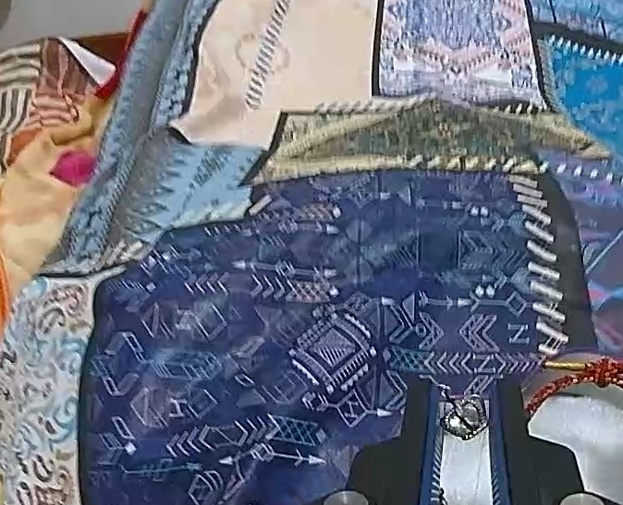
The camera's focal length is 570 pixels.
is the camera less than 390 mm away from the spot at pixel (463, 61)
no

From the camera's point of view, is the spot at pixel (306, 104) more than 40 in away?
no

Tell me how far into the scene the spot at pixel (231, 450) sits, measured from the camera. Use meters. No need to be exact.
I'd say 0.19 m.

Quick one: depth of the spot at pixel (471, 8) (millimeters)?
It's roughly 577 mm from the lens.

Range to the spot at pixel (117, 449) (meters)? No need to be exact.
Around 0.20 m.

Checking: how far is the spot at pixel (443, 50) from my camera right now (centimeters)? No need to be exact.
It's about 53 cm away.

